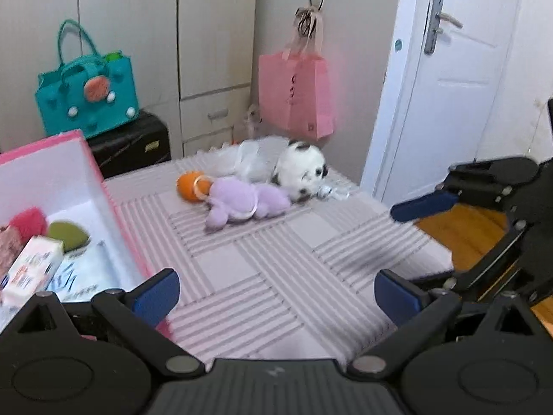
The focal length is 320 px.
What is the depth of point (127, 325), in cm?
7.4
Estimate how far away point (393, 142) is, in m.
1.002
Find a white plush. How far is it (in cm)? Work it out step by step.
Location: (300, 170)
Endpoints: (288, 193), (314, 145)
Size in the image = √((314 − 288)² + (193 − 145)²) = 55 px
Physical size ≈ 7.5 cm
Depth = focal length × physical size ÷ size in the image = 320 × 7.5 ÷ 55 = 43.6 cm
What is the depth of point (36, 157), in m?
0.316
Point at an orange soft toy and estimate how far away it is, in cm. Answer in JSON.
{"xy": [186, 182], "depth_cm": 41.6}
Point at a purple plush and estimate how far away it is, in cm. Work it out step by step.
Location: (234, 199)
Endpoints: (210, 205), (282, 189)
Size in the image = √((282 − 210)² + (205 − 189)²) = 74 px
Physical size ≈ 9.8 cm
Depth = focal length × physical size ÷ size in the image = 320 × 9.8 ÷ 74 = 42.4 cm
